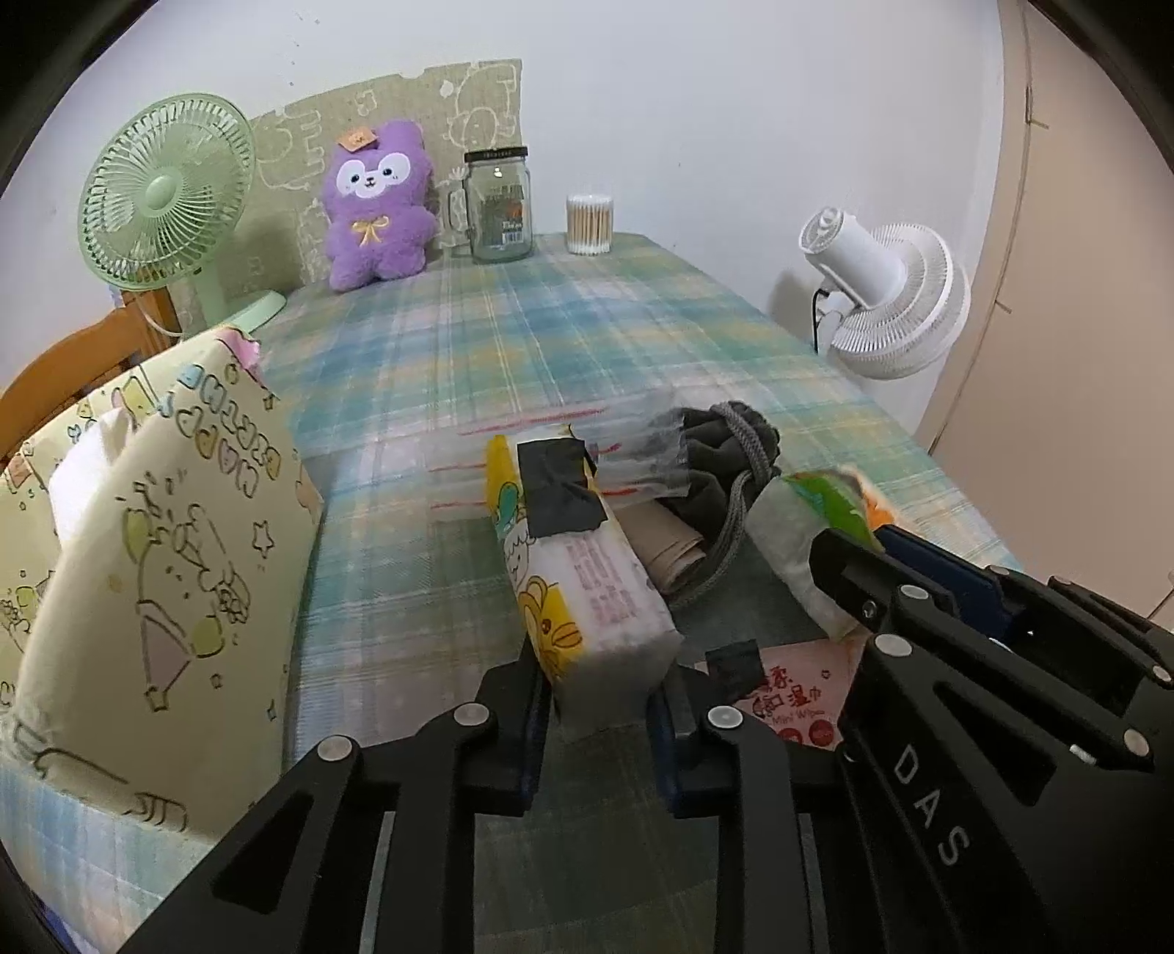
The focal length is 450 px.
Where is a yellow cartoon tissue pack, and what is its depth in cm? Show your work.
Position in the image: (580, 580)
Opposite edges: (515, 596), (631, 547)
Apparent size = √((631 - 515)² + (596 - 547)²) = 126 px
True size ≈ 2.6 cm
Distance from the camera = focal length · true size / apparent size = 450 · 2.6 / 126 = 9.3 cm
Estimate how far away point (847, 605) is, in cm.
10.1
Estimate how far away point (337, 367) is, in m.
0.286
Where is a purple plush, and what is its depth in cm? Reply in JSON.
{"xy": [378, 206], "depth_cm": 37.8}
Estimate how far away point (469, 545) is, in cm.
17.3
